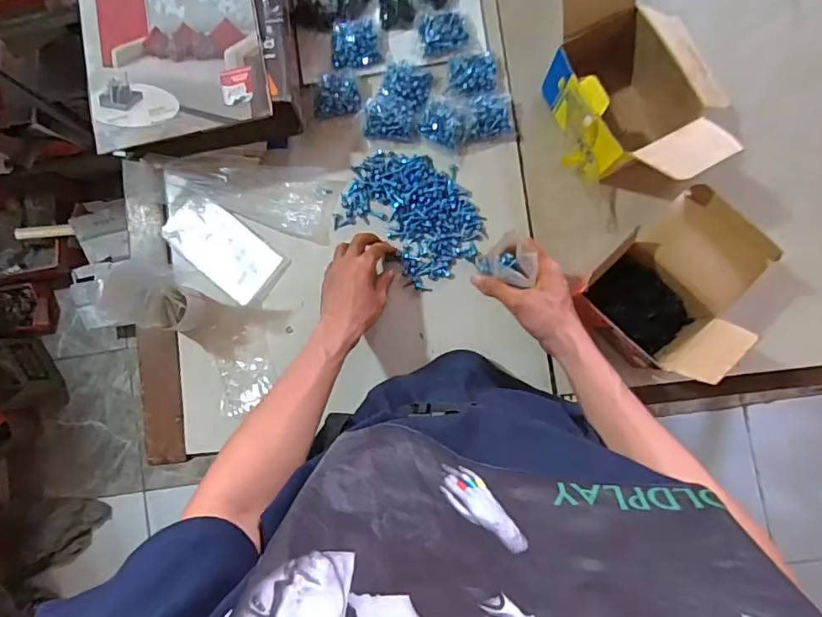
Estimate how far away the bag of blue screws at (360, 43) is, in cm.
66.6
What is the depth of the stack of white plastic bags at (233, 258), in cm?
67.1
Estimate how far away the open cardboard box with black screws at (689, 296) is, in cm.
57.0
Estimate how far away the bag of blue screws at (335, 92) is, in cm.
66.5
